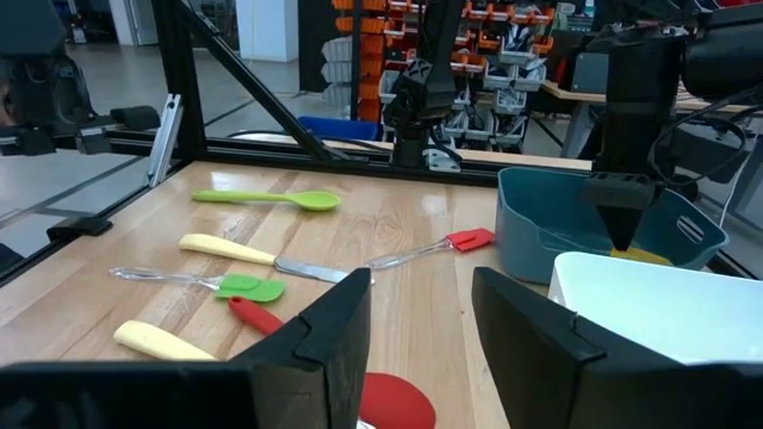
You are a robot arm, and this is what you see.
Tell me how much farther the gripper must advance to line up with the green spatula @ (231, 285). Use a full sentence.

The axial distance from the jaws to the green spatula @ (231, 285) is 220 mm.

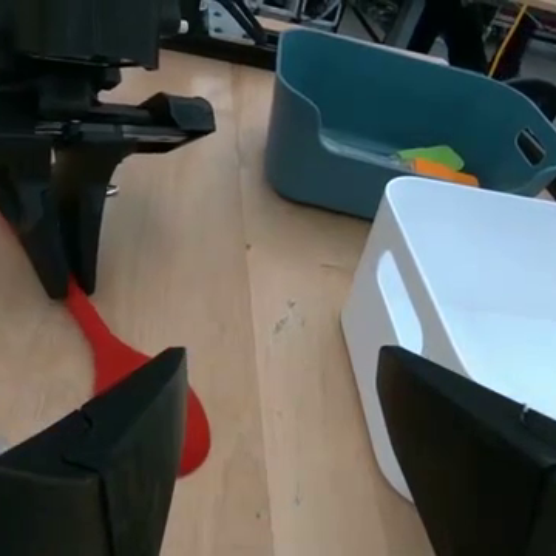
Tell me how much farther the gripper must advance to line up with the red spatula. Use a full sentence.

The axial distance from the jaws to the red spatula is 106 mm.

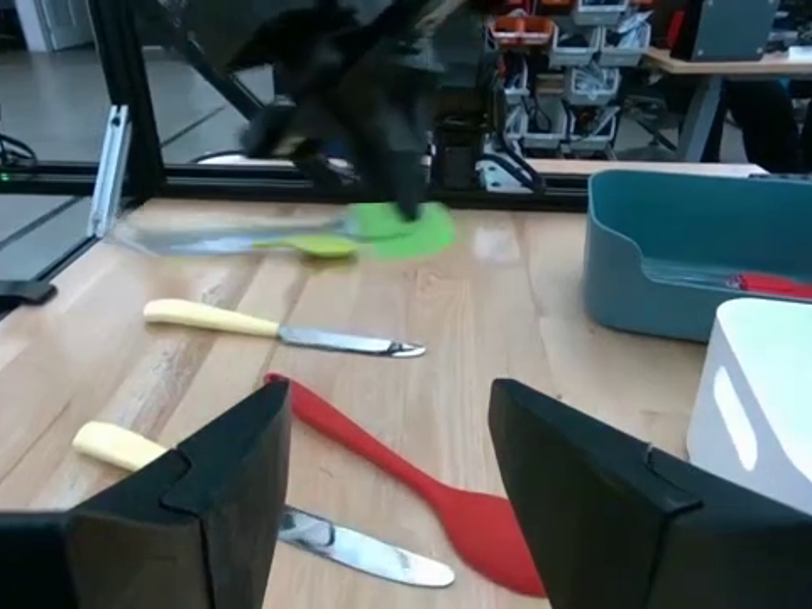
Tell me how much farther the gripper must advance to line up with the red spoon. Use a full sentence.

The axial distance from the jaws to the red spoon is 117 mm.

